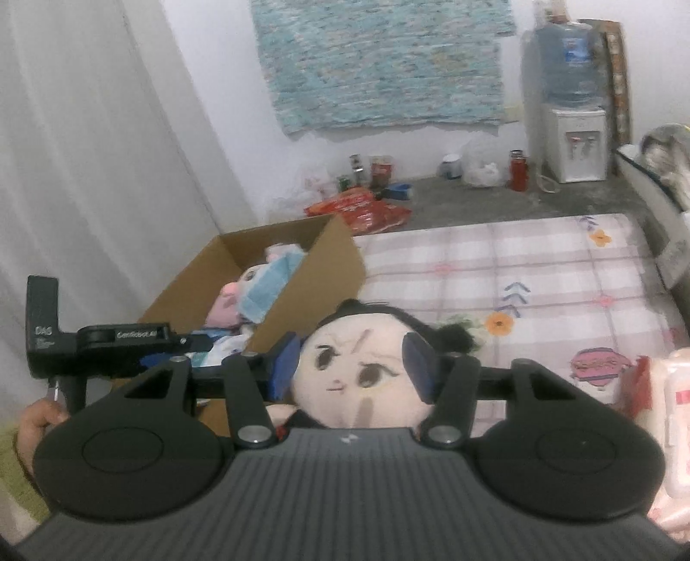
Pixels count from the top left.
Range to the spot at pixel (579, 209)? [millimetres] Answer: 1079mm
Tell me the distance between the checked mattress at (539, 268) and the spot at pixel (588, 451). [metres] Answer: 0.421m
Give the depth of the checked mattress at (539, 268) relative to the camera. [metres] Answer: 0.404m
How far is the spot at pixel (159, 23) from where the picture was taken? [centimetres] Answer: 101.0cm
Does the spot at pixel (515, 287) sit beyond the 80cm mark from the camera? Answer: no
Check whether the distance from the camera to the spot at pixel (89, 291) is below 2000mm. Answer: yes
